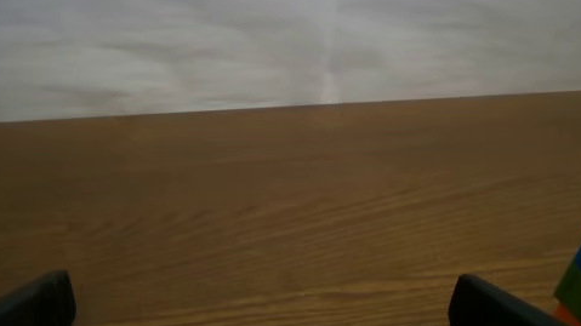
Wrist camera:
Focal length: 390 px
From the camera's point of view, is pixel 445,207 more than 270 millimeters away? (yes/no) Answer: yes
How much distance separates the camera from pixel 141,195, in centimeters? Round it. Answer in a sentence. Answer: Pixel 141,195 has a depth from the camera of 43 centimeters.
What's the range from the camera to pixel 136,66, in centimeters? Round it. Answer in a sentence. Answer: The camera is separated from pixel 136,66 by 57 centimeters.
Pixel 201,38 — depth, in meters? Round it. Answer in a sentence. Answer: The depth of pixel 201,38 is 0.57 meters.
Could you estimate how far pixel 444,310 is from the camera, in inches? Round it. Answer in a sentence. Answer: Measured from the camera, pixel 444,310 is 13 inches away.
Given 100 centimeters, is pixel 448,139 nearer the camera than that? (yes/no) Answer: yes
